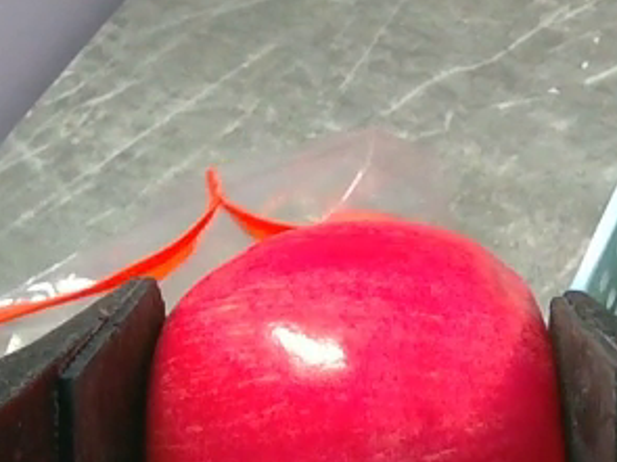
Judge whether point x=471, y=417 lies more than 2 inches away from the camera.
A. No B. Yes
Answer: B
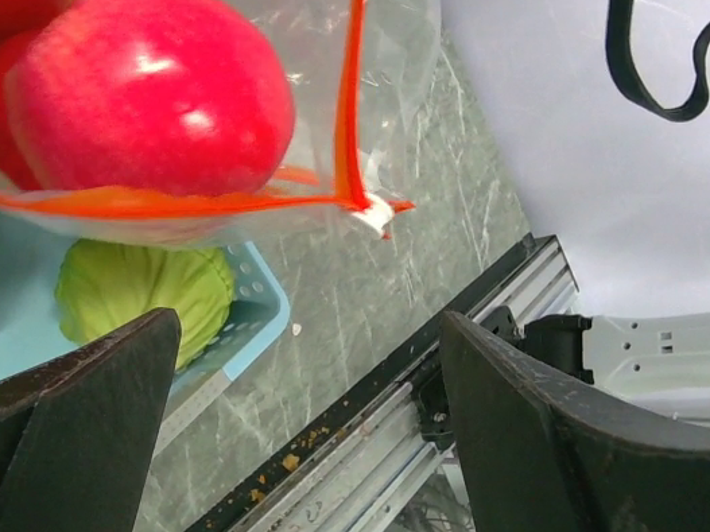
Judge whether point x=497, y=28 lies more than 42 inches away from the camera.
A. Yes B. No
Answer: B
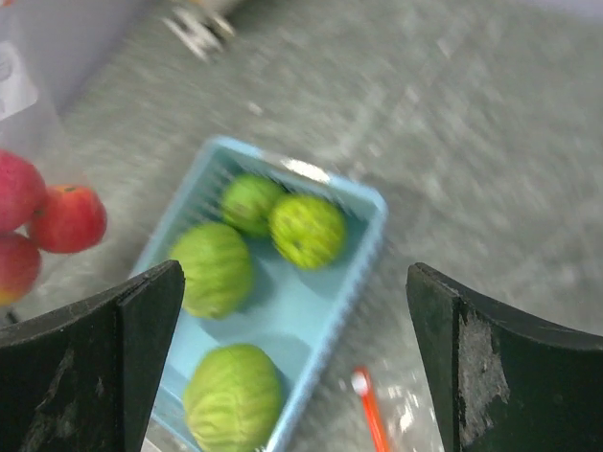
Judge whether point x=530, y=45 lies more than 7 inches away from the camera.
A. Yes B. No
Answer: A
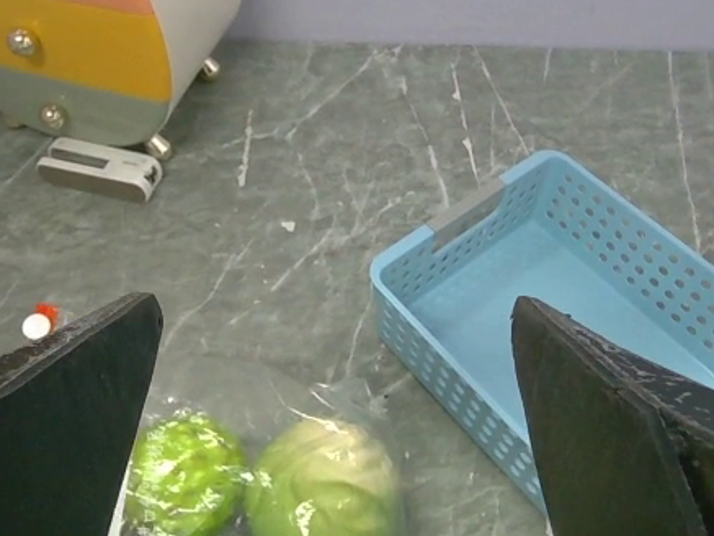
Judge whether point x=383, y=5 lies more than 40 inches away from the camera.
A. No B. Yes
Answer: A
